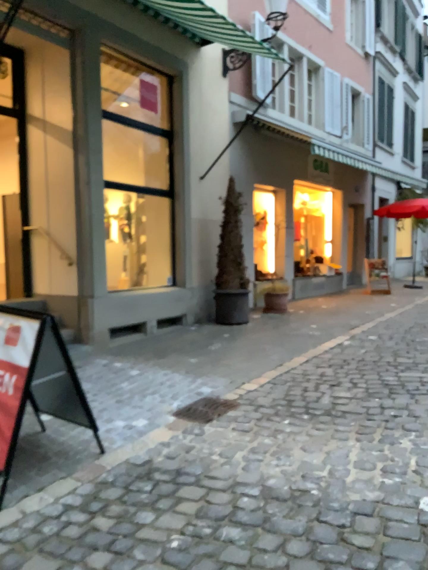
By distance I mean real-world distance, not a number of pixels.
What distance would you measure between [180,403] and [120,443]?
80 centimetres

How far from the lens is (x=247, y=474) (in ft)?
8.97

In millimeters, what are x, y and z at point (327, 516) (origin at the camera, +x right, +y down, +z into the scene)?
(532, 1105, 2229)

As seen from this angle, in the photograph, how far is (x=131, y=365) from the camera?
499 cm

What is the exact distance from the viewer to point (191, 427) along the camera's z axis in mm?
3484

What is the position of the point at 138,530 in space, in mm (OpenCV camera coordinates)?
(-354, 1188, 2268)

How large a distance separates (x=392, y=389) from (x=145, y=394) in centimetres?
211

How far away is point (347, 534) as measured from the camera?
2080 mm

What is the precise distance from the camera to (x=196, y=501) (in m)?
2.48

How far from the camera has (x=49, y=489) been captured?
2.71 metres

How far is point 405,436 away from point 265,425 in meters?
0.95

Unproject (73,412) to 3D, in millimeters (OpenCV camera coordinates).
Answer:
(-1017, 972, 3500)

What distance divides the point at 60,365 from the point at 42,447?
2.95 ft

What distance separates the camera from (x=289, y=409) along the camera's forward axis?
377 centimetres

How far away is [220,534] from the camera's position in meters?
2.16

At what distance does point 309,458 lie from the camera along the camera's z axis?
2887 mm
